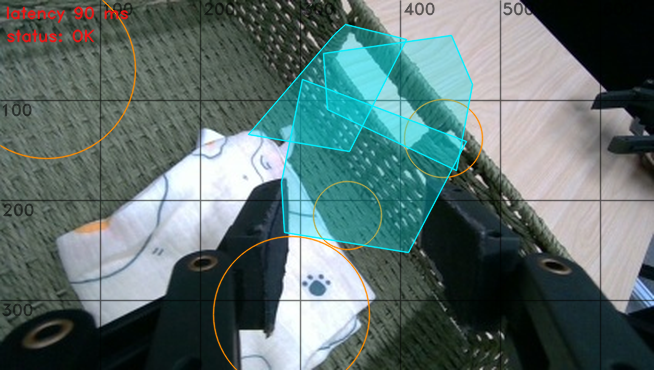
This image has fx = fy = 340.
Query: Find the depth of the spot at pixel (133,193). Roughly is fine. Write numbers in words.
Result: nine inches
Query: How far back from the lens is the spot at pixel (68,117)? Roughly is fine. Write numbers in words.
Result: nine inches
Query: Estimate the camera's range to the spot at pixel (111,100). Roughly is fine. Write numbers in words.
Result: nine inches
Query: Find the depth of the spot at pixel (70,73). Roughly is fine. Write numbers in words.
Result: nine inches
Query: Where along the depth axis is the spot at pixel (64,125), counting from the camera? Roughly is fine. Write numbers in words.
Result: nine inches
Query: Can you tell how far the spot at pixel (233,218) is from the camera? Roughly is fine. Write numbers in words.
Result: eight inches
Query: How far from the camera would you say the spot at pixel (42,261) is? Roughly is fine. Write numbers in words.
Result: seven inches
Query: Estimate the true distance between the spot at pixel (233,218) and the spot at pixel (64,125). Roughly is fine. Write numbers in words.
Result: five inches
